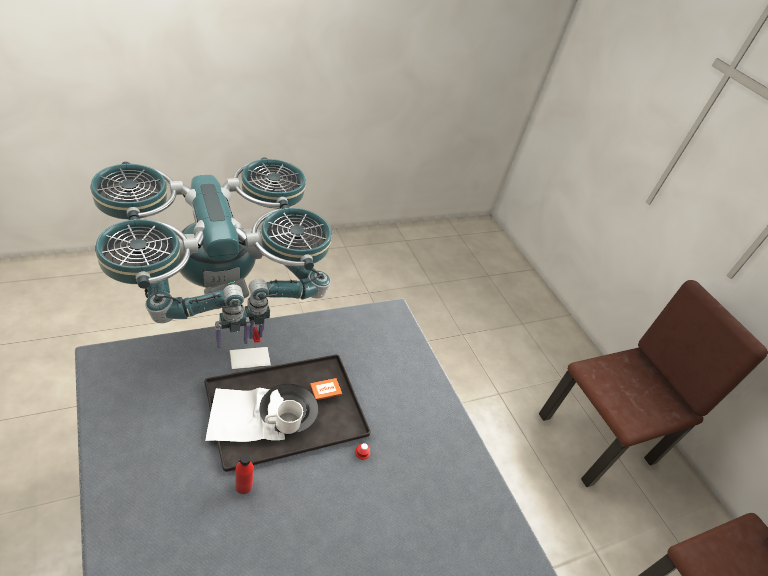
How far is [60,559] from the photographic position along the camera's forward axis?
2.17m

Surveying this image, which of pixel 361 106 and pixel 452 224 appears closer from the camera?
pixel 361 106

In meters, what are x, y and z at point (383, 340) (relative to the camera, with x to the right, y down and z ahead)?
(-0.002, 0.213, 2.300)

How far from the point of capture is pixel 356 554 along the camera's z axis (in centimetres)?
167.1

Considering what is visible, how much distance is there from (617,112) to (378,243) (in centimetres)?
168.9

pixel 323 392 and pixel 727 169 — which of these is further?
pixel 727 169

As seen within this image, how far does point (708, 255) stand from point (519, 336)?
1150mm

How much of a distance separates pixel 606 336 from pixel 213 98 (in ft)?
8.81

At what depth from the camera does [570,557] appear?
8.444 feet

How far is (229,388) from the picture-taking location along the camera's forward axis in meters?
1.99

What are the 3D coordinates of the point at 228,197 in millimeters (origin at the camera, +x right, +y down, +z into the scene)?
(-554, -322, 2020)

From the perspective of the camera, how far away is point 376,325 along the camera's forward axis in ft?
7.72

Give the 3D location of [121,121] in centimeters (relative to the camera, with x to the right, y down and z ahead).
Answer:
(-134.2, -85.1, 289.9)

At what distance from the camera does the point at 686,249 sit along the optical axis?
294.7 cm

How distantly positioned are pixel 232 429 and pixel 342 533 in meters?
0.48

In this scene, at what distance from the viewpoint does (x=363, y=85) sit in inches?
128.70

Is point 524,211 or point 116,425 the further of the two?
point 524,211

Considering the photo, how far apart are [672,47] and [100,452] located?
3.11m

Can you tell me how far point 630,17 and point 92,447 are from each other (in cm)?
325.9

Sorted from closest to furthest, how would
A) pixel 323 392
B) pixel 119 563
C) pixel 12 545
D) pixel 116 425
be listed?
pixel 119 563
pixel 116 425
pixel 323 392
pixel 12 545

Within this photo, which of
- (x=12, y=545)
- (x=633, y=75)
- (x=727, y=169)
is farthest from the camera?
(x=633, y=75)

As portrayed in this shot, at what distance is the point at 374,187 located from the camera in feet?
12.60

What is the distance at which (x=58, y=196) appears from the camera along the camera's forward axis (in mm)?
3053
